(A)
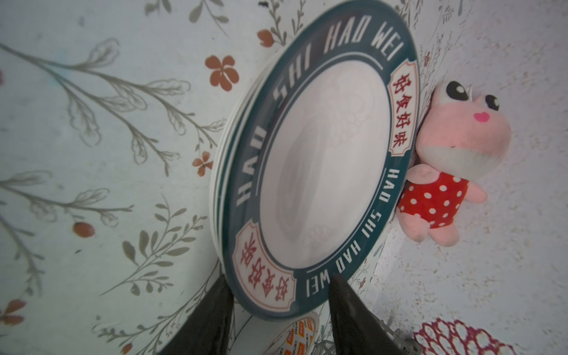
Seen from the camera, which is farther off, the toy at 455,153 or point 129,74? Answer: the toy at 455,153
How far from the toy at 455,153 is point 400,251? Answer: ~20.1 cm
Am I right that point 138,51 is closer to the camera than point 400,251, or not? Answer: yes
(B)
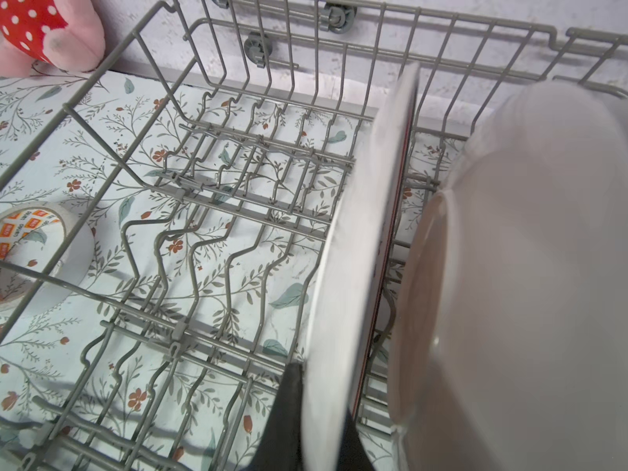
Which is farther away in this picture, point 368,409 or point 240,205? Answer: point 240,205
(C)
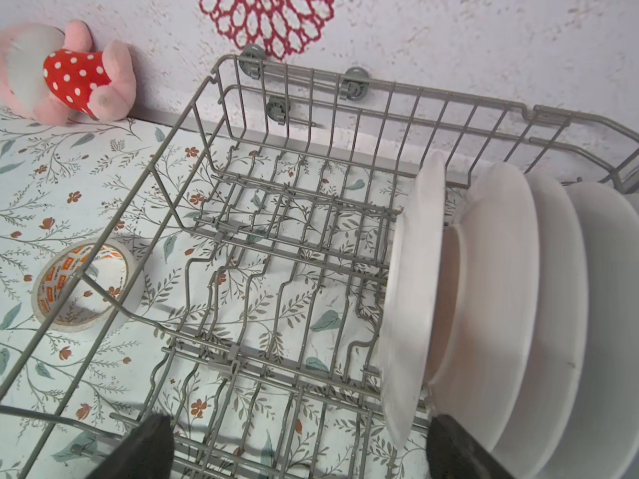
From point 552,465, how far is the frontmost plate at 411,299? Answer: ~10.0 cm
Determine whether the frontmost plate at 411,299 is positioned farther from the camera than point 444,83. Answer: no
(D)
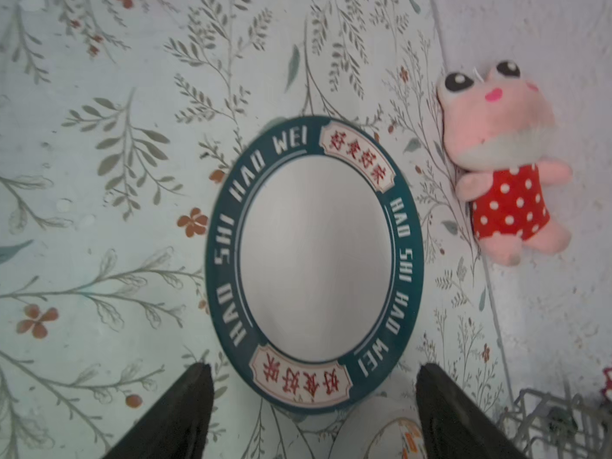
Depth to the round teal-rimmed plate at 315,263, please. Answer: ~21.3 cm
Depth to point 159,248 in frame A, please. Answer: ~10.7 cm
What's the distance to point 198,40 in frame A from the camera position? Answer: ~9.1 cm
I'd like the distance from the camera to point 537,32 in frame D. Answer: ~30.3 cm
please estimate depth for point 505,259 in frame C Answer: ~15.5 cm
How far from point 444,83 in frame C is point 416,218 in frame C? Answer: ~26.9 cm
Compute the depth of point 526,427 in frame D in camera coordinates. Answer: ~36.9 cm
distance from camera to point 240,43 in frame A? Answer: ~10.3 cm
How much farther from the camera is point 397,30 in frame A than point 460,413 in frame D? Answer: 4.7 cm
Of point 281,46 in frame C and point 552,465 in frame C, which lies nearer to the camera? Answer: point 552,465 in frame C
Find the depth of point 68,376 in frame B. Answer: ~20.2 cm
